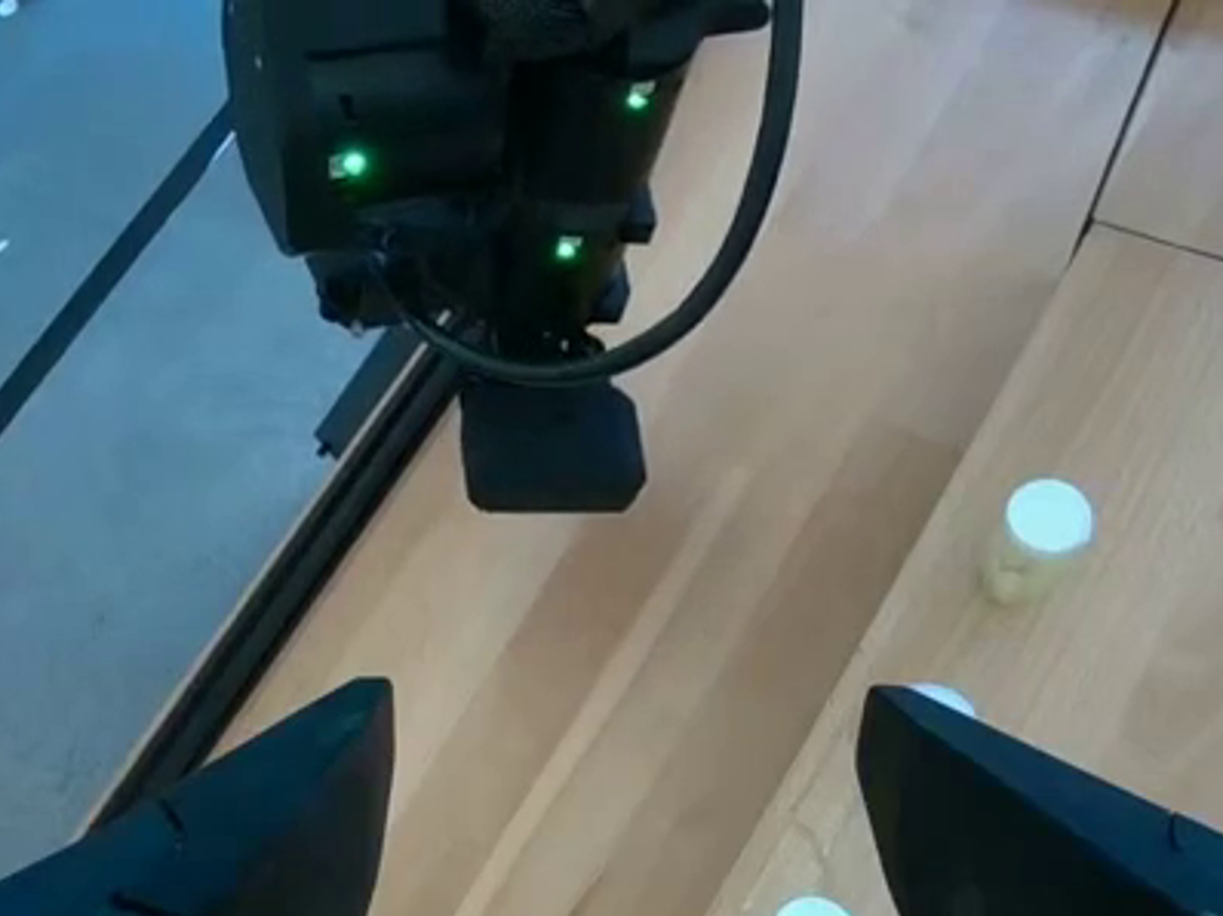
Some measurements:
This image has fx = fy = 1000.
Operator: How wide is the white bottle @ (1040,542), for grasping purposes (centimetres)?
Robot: 2.8cm or so.
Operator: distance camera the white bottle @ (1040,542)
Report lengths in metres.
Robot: The white bottle @ (1040,542) sits about 0.328m away.
